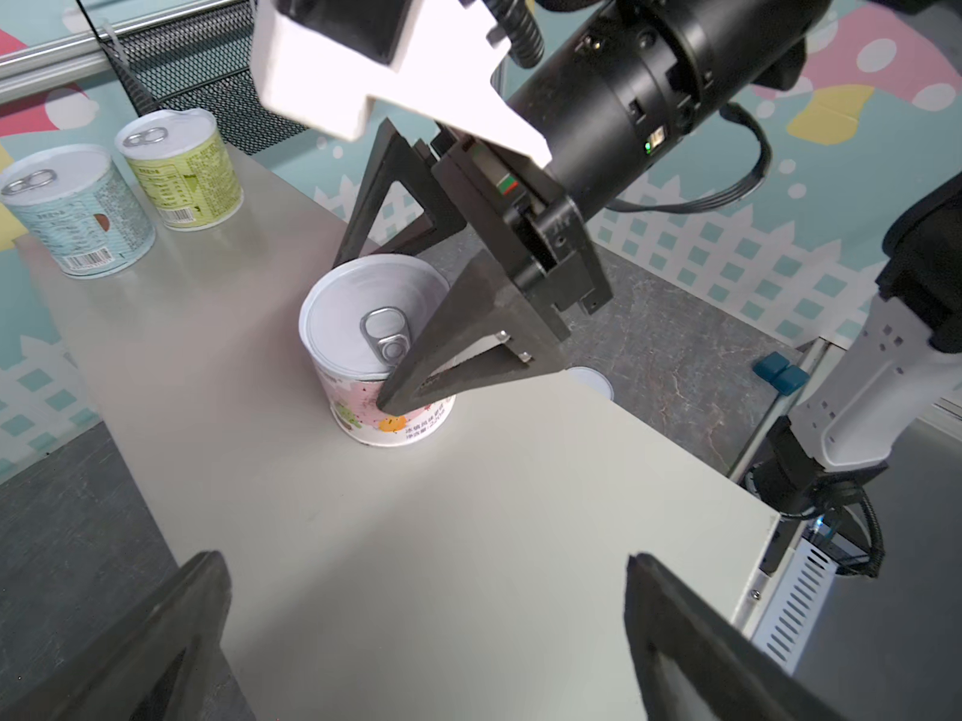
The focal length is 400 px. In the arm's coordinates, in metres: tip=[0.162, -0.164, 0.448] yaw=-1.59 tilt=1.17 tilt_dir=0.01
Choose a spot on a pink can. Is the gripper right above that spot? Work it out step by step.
Pink can: at (349, 394)
Where the gripper would land: (432, 637)
Gap right in the image ≈ -0.035 m
Gap up in the image ≈ 0.082 m
Image right, in the arm's axes = (cos(yaw), sin(yaw)) = (cos(-1.59), sin(-1.59)) = (-0.019, -1.000)
Image up, in the arm's axes = (-sin(yaw), cos(yaw)) = (1.000, -0.019)
Move = gap right · image right + gap up · image up = -0.035 · (-0.019, -1.000) + 0.082 · (1.000, -0.019) = (0.083, 0.033) m
Target = tip + move = (0.162, -0.164) + (0.083, 0.033) = (0.245, -0.131) m
Distance to move = √(0.083² + 0.033²) = 0.089 m
Lined up (within 0.02 m)? 0.089 ≥ 0.02, so no
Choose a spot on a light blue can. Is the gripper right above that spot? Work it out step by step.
Light blue can: at (81, 212)
Where the gripper would land: (432, 637)
Gap right in the image ≈ -0.237 m
Gap up in the image ≈ 0.228 m
Image right, in the arm's axes = (cos(yaw), sin(yaw)) = (cos(-1.59), sin(-1.59)) = (-0.019, -1.000)
Image up, in the arm's axes = (-sin(yaw), cos(yaw)) = (1.000, -0.019)
Move = gap right · image right + gap up · image up = -0.237 · (-0.019, -1.000) + 0.228 · (1.000, -0.019) = (0.233, 0.233) m
Target = tip + move = (0.162, -0.164) + (0.233, 0.233) = (0.395, 0.069) m
Distance to move = √(0.233² + 0.233²) = 0.330 m
Lined up (within 0.02 m)? 0.330 ≥ 0.02, so no
